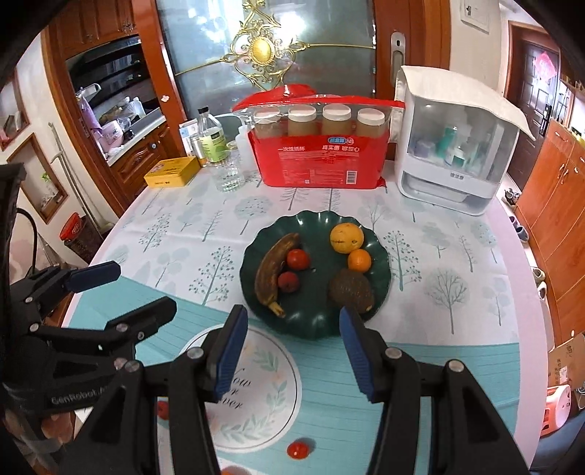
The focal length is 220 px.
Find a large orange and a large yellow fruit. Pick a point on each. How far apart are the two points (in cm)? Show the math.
Large orange: pixel (358, 259), depth ≈ 32.9 cm
Large yellow fruit: pixel (346, 238), depth ≈ 34.4 cm
Difference in the image plane ≈ 3.6 cm
Depth difference = 34.4 - 32.9 = 1.5 cm
Distance = sqrt(difference in the image plane^2 + depth difference^2) = sqrt(3.6^2 + 1.5^2) = 3.9 cm
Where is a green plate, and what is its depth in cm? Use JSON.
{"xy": [311, 317], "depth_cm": 31.2}
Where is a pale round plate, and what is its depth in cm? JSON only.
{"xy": [259, 409], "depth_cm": 24.4}
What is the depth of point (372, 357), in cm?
7.5
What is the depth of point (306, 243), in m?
0.395
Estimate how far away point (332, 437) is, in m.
0.211
